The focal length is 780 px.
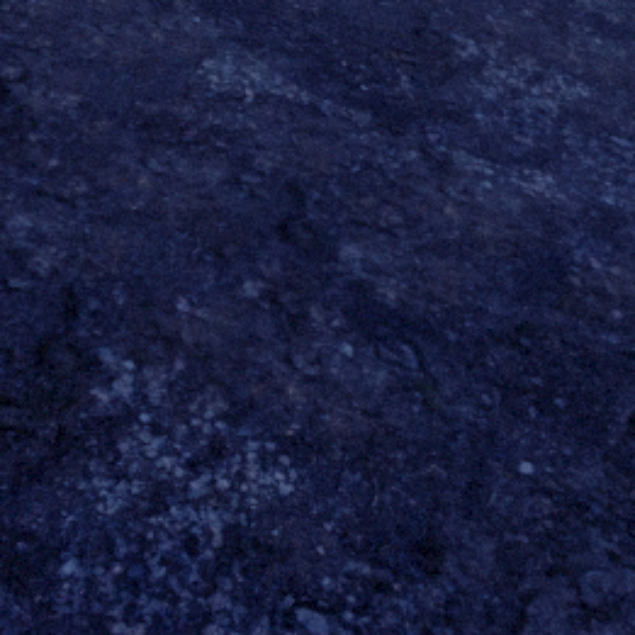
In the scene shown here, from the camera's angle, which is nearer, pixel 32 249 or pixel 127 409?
pixel 127 409

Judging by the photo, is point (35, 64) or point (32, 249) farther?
point (35, 64)

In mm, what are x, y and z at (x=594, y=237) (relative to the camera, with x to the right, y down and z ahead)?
(1206, -346, 3978)

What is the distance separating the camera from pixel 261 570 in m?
2.36

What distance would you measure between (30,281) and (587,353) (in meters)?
2.23

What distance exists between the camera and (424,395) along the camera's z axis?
3.03 metres

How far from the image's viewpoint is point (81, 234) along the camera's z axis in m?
3.18

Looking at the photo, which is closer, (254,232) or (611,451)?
(611,451)

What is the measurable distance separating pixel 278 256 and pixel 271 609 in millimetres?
1570

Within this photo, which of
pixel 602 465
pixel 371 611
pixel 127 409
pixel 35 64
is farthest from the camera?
pixel 35 64

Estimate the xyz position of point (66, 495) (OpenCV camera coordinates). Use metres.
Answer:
(-0.80, 0.57, 2.34)

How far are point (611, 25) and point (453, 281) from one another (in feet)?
9.73

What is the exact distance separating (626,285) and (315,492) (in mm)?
1882

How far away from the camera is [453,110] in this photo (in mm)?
4515

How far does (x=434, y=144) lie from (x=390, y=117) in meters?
0.28

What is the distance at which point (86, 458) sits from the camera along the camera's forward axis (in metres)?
2.45

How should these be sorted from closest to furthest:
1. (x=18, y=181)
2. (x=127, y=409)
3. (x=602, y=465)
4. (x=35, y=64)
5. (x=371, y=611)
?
1. (x=371, y=611)
2. (x=127, y=409)
3. (x=602, y=465)
4. (x=18, y=181)
5. (x=35, y=64)

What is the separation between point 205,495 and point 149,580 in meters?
0.35

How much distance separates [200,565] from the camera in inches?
90.9

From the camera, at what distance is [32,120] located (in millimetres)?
3650

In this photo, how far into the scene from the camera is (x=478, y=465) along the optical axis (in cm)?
286

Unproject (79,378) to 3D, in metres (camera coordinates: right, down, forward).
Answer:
(-0.86, 0.22, 2.67)

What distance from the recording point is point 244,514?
2.47m
